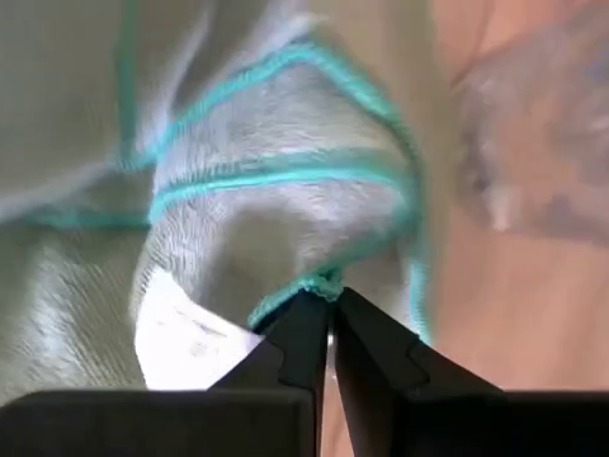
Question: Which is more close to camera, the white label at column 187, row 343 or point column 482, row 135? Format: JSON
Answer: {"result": "white label at column 187, row 343"}

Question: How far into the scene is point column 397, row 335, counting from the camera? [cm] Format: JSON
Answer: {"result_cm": 8}

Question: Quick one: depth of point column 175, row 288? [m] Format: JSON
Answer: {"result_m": 0.13}

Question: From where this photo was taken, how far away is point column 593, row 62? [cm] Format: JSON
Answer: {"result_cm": 21}

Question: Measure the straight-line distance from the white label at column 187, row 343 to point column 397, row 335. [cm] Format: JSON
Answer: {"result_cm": 8}

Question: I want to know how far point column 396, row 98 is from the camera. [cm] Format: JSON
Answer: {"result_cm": 18}

